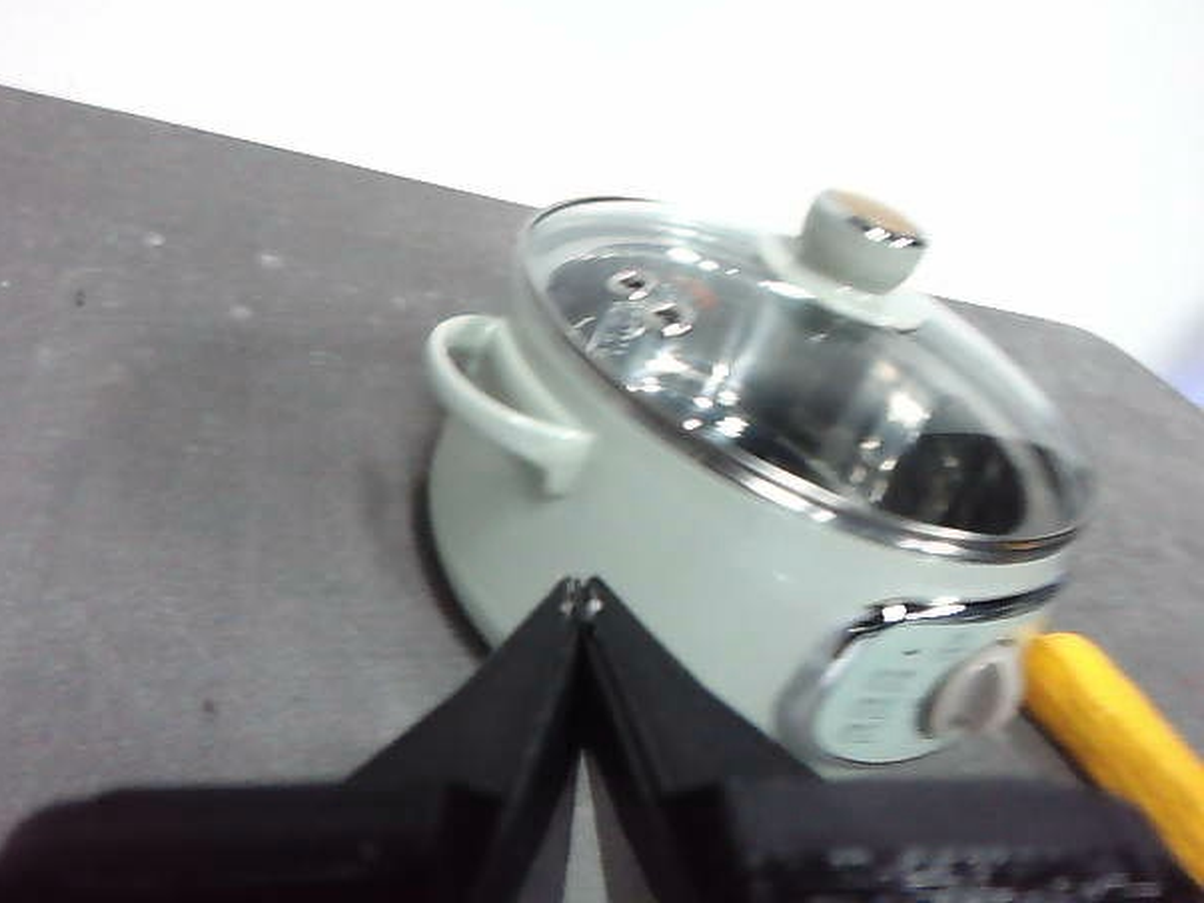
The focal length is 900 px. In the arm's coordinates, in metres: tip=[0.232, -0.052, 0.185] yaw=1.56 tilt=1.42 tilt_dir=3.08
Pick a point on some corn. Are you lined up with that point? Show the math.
Corn: pixel (1117, 738)
Where the gripper would land if lowered vertically: below the picture
Gap right in the picture ≈ 0.306 m
Gap up in the picture ≈ 0.185 m
Picture right, in the arm's axes = (cos(yaw), sin(yaw)) = (cos(1.56), sin(1.56)) = (0.011, 1.000)
Picture up, in the arm's axes = (-sin(yaw), cos(yaw)) = (-1.000, 0.011)
Move = gap right × picture right + gap up × picture up = 0.306 × (0.011, 1.000) + 0.185 × (-1.000, 0.011) = (-0.182, 0.308) m
Target = tip + move = (0.232, -0.052) + (-0.182, 0.308) = (0.050, 0.256) m
Length of the move = √((-0.182)² + 0.308²) = 0.358 m
Lined up (within 0.02 m)? 0.358 ≥ 0.02, so no
